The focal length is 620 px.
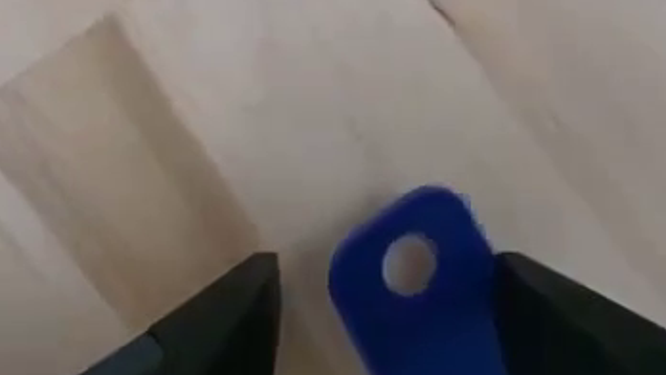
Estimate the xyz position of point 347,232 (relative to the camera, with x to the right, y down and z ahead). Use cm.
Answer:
(0.3, 0.8, 11.6)

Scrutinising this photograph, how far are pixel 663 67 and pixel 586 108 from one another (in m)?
0.02

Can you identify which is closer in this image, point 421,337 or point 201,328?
point 201,328

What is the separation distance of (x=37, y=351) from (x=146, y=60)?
5.3cm

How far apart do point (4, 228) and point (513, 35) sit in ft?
0.34

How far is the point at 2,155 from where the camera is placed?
10.5 centimetres

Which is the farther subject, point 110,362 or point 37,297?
point 37,297

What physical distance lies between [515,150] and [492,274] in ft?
0.10

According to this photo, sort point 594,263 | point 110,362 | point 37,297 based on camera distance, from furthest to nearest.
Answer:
1. point 594,263
2. point 37,297
3. point 110,362

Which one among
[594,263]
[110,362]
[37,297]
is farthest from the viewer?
[594,263]

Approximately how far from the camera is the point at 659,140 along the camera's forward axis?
132 mm

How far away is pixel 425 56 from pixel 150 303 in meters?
0.07

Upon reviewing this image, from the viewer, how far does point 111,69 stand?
110 millimetres

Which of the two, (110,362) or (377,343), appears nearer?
(110,362)

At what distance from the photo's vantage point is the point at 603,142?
0.13m

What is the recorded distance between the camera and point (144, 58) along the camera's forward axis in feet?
0.37

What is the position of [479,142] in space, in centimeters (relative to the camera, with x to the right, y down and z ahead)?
(2.9, -0.9, 12.3)

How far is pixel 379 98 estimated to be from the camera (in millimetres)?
120

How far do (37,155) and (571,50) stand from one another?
10.6 cm

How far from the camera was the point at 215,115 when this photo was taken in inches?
4.45

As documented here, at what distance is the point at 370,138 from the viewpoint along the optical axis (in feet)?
0.39

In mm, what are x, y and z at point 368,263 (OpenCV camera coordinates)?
(6, 13, 107)

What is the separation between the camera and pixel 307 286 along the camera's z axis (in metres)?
0.11
